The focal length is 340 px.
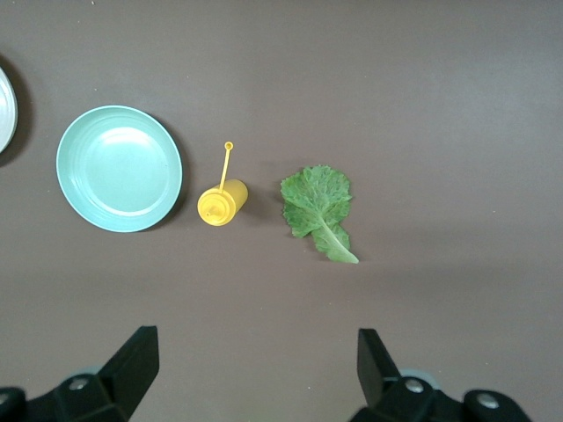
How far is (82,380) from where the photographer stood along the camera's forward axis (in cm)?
10.8

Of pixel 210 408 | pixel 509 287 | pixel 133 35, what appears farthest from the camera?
pixel 210 408

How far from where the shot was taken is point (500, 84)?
0.526 metres

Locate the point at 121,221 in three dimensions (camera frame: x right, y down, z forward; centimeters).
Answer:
(-26.6, 1.4, 55.6)

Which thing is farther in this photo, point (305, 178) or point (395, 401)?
point (305, 178)

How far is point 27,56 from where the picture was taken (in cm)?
52.7

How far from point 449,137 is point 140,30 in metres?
0.511

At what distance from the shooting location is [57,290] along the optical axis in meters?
0.596

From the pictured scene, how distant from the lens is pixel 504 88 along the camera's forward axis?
52.7 cm

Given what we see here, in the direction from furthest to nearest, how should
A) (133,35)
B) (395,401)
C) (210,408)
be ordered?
(210,408) > (133,35) > (395,401)

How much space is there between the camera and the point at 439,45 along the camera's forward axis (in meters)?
0.517

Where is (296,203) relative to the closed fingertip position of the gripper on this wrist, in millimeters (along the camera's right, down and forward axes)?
(30, -74, 375)

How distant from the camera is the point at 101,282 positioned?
0.592 meters

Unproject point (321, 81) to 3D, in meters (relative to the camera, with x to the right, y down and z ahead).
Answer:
(0.059, -0.205, 0.529)

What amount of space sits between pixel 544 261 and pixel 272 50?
1.880ft

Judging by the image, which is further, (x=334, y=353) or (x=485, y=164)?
(x=334, y=353)

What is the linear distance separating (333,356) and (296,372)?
74 millimetres

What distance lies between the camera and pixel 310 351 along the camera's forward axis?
2.000 feet

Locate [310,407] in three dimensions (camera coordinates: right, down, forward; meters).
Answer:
(0.049, 0.364, 0.630)

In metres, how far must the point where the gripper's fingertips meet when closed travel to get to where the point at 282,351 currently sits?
0.485

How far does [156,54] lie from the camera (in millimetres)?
525

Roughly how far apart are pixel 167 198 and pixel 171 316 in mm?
216

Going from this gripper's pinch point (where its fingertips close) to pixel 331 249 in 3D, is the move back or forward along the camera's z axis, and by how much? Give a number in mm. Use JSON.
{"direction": "forward", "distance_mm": 383}

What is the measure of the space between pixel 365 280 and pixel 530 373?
1.160 feet

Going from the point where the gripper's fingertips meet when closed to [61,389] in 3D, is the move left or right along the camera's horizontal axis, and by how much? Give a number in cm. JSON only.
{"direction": "left", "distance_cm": 5.7}

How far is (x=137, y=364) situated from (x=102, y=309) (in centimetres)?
55.5
